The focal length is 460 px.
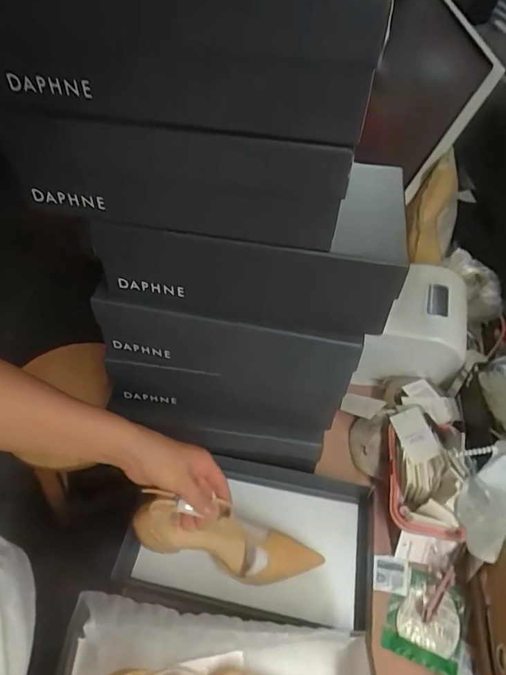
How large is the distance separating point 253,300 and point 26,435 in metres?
0.259

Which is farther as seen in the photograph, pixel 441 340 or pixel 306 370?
pixel 441 340

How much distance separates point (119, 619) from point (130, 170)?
0.427 m

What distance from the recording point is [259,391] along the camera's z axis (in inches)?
22.50

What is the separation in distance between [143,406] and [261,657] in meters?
0.324

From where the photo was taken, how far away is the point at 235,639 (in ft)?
1.496

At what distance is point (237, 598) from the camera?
22.11 inches

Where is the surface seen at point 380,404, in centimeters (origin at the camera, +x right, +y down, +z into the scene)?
(19.5, 10.2, 71.7)

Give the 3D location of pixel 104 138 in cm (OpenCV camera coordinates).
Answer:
(-12.3, -16.5, 37.8)

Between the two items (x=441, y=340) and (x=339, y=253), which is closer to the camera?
(x=339, y=253)

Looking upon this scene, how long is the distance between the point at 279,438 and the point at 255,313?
0.211 m

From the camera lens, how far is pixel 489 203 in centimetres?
116.6

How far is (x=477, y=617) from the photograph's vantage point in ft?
1.782

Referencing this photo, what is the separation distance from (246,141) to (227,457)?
0.433 meters

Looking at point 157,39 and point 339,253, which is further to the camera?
point 339,253

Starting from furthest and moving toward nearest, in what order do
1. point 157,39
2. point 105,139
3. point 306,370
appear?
point 306,370, point 105,139, point 157,39

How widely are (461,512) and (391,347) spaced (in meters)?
0.256

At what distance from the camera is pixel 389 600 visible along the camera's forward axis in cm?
56.9

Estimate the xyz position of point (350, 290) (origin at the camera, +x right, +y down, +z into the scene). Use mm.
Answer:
(92, -45, 443)

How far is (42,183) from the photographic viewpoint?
41.4 centimetres

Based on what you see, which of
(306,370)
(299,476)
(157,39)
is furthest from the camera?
(299,476)

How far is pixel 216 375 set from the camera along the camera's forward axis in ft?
1.836

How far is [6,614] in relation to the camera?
0.398 m
